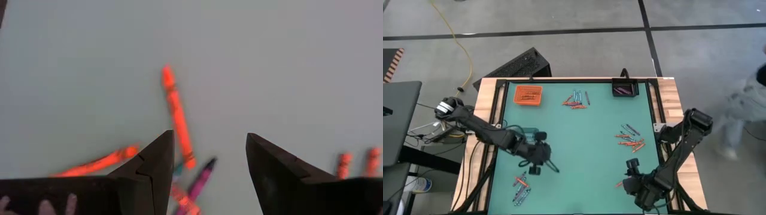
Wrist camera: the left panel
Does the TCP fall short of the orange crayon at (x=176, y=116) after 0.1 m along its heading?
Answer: No
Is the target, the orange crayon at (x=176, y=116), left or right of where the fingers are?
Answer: left
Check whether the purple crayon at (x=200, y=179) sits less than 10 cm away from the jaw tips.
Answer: Yes
